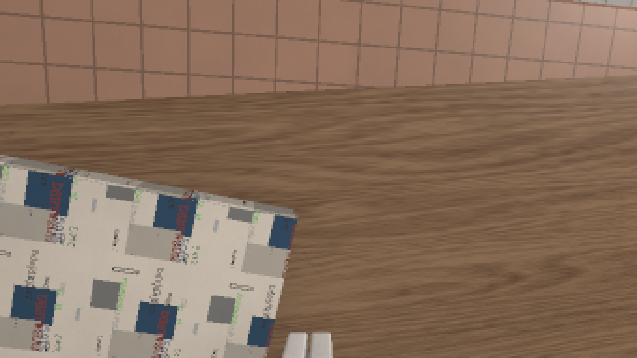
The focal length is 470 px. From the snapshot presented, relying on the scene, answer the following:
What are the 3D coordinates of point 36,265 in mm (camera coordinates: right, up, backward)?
(-119, -38, -210)

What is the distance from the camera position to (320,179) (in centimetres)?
23.1

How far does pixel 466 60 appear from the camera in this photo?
229 millimetres

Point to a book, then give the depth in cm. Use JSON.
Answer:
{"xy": [6, 304], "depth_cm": 21.1}

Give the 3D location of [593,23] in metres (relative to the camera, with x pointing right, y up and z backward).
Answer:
(0.143, 0.080, -0.232)

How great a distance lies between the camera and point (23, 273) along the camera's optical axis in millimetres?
210

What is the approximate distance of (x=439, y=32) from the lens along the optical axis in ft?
0.739

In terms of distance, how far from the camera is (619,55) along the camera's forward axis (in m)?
0.237

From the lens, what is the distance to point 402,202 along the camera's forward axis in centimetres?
23.7

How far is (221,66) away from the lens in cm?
21.8

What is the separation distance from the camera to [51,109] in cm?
21.3
